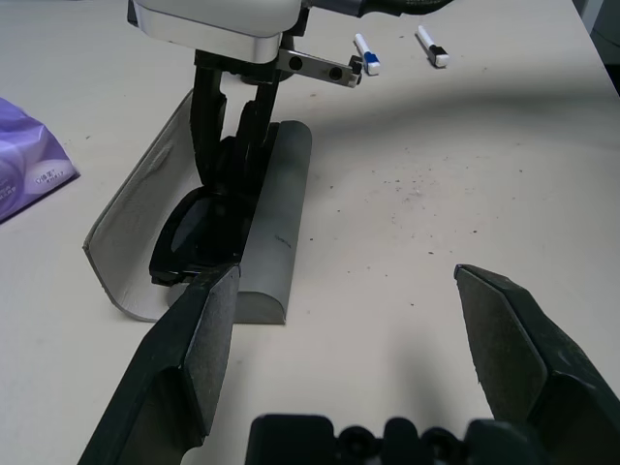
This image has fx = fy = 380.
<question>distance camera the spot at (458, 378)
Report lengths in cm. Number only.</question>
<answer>15.6</answer>
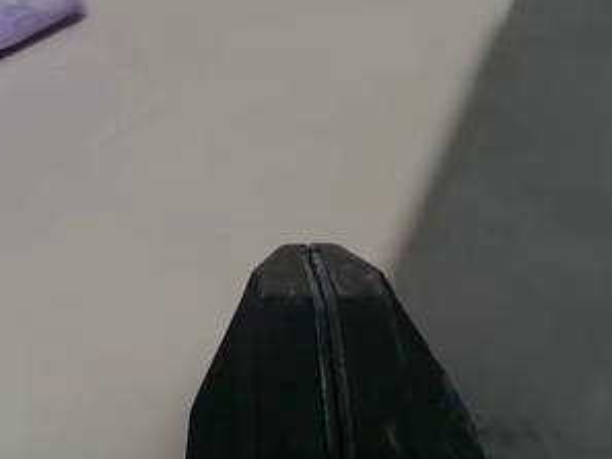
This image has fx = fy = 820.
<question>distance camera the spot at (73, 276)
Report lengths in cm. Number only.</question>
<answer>17.5</answer>
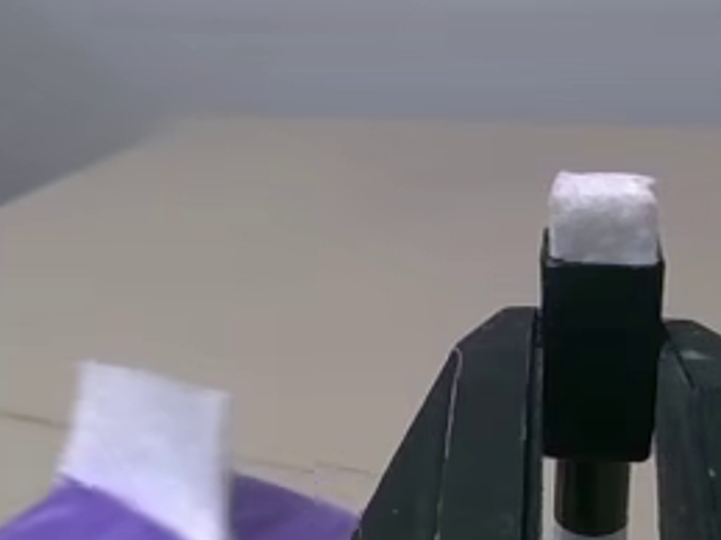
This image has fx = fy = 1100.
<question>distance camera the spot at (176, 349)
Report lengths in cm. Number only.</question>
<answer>67.2</answer>
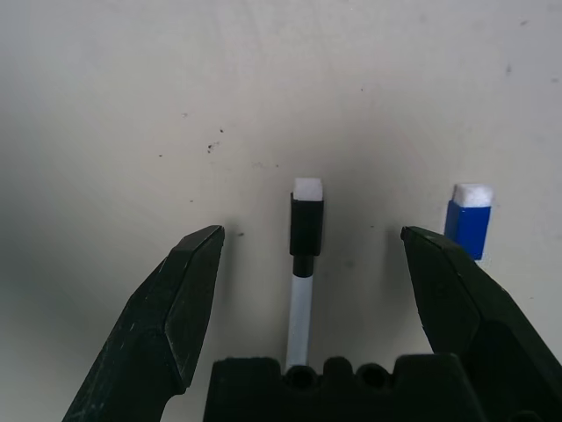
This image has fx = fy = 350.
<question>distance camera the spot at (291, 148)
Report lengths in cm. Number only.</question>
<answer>14.2</answer>
